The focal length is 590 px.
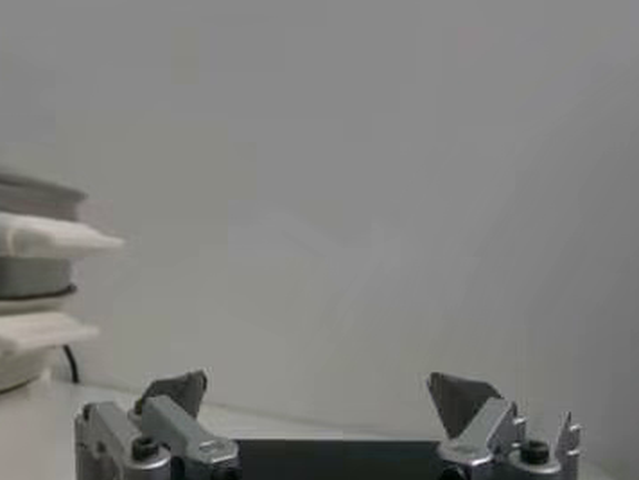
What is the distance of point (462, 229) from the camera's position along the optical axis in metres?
0.680

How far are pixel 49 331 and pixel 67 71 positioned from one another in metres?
0.469

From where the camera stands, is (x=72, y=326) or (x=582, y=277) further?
(x=582, y=277)

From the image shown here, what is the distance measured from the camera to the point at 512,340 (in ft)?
2.227

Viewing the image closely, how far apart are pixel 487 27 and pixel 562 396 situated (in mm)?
425

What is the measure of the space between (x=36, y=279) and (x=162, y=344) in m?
0.346

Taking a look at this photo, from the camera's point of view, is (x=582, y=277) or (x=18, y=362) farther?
(x=582, y=277)

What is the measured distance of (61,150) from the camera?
0.719 m

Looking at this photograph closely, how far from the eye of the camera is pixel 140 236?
0.706 m

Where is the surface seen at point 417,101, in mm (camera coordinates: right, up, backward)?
(111, 158, -679)

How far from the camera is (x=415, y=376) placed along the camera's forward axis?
0.685 m

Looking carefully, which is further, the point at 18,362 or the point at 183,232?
the point at 183,232

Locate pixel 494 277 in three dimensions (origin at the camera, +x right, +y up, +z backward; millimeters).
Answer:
(198, -43, -678)

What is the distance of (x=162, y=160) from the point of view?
0.704 meters

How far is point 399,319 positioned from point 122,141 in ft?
1.297

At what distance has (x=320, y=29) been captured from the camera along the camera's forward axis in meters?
0.685

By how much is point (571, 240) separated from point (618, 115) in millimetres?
146

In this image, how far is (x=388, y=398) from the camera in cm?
68.7

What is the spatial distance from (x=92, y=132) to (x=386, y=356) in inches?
17.66

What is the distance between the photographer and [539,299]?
26.63 inches

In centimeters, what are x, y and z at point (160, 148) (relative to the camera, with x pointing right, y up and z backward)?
(-19.3, 11.1, -70.4)
